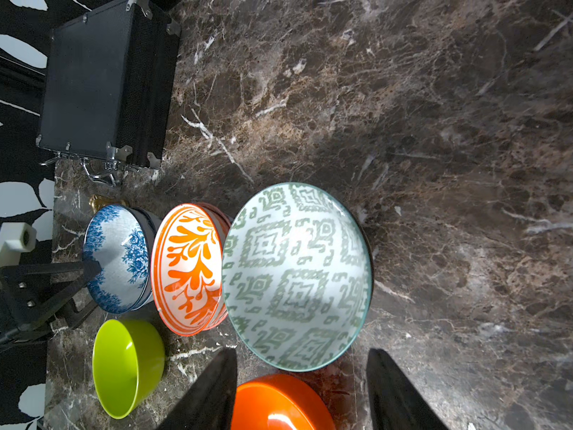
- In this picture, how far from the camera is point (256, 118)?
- about 29.1 centimetres
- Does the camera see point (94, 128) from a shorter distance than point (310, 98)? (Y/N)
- N
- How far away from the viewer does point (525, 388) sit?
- about 15.3 centimetres
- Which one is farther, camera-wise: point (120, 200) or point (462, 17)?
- point (120, 200)
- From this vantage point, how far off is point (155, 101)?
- about 36.2 centimetres
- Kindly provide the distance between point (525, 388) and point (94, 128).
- about 53.5 centimetres
